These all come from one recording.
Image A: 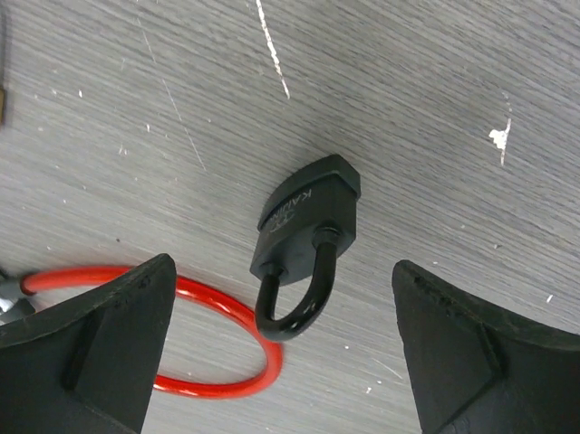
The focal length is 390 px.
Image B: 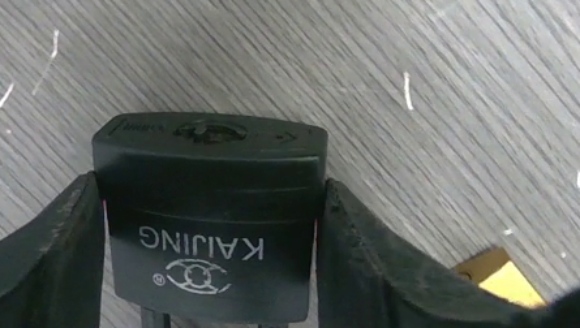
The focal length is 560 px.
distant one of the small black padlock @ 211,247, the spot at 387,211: The spot at 387,211
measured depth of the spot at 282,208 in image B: 130 millimeters
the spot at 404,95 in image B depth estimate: 148 millimeters
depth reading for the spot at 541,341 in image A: 69 millimeters
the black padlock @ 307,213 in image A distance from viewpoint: 168 millimeters
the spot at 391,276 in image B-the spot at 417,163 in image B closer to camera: The spot at 391,276 in image B
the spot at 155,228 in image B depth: 133 millimeters
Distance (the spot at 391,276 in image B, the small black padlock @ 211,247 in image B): 57 millimeters
